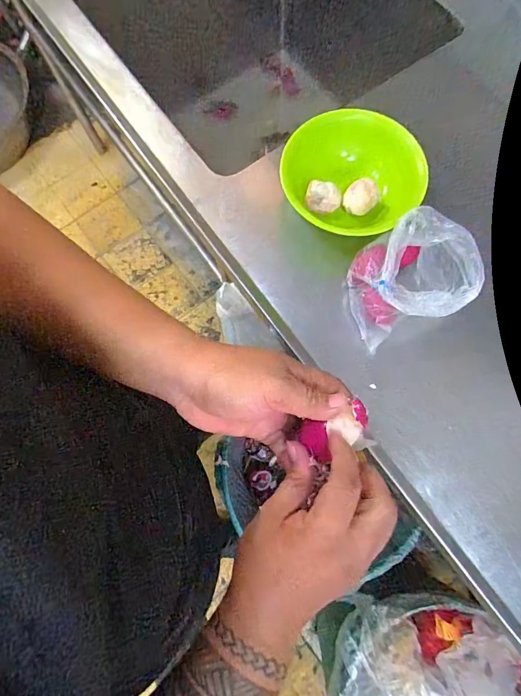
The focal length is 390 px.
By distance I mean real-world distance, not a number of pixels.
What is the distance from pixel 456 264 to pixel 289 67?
0.881 m

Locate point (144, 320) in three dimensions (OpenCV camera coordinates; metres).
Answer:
(-0.087, -0.020, 0.289)

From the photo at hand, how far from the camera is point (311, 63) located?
1.035 metres

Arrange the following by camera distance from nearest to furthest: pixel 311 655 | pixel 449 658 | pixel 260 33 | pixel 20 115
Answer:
1. pixel 449 658
2. pixel 260 33
3. pixel 311 655
4. pixel 20 115

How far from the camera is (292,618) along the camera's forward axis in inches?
10.66

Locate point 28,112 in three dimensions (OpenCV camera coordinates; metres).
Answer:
(-0.994, -1.009, 1.661)

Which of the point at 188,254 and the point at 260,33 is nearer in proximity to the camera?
the point at 260,33

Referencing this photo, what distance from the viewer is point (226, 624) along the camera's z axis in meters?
0.267

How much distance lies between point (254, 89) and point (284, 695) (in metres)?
1.750

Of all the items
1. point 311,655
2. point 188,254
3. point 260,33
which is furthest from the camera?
point 188,254

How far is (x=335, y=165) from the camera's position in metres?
0.557

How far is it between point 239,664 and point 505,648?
2.242ft

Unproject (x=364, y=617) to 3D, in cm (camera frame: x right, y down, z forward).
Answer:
(18.8, 48.5, 69.9)

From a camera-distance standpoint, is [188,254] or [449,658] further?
[188,254]

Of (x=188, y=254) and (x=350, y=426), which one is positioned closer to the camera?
(x=350, y=426)

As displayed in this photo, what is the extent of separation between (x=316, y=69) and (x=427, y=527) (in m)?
1.121

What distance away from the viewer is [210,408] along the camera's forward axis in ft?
0.950

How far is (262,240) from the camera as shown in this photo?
1.879ft

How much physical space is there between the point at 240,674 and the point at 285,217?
0.515 metres

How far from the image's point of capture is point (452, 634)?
66.9 centimetres

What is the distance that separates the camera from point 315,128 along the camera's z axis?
0.538 metres

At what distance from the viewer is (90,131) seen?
164.4cm

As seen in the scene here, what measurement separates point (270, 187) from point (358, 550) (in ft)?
1.596
